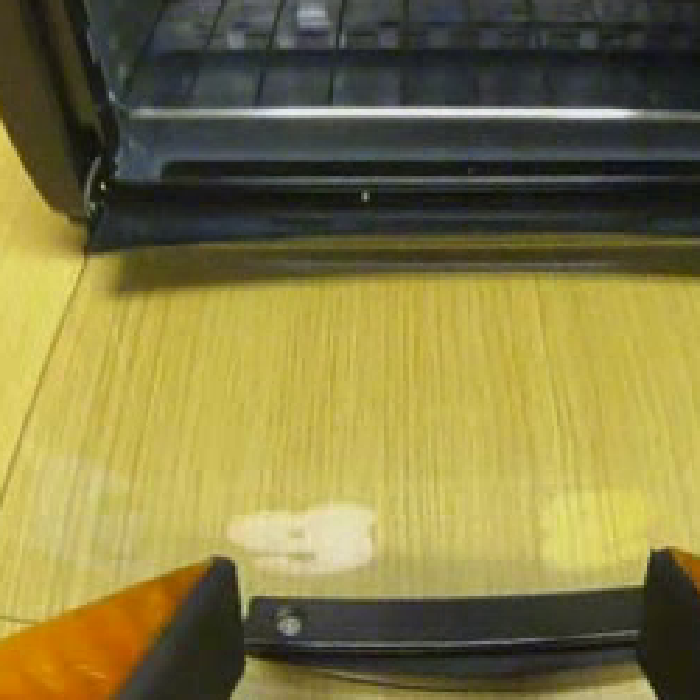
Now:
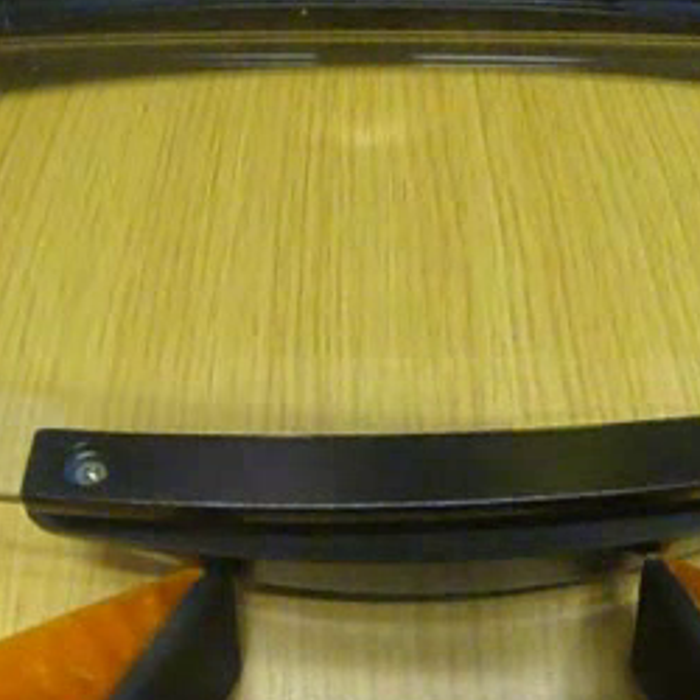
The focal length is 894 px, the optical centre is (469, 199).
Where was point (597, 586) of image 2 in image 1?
[623, 685]
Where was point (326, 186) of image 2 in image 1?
[423, 384]
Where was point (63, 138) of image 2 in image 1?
[205, 335]
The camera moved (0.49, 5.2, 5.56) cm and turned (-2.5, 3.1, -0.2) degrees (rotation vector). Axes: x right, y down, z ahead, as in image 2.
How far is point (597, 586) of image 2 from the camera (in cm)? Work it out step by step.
In image 1: (623, 685)
Lens distortion: too large to triangulate
Depth ≈ 14.1 cm
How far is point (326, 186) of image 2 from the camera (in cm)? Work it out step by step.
In image 1: (423, 384)
Lens distortion: too large to triangulate
Depth ≈ 19.5 cm
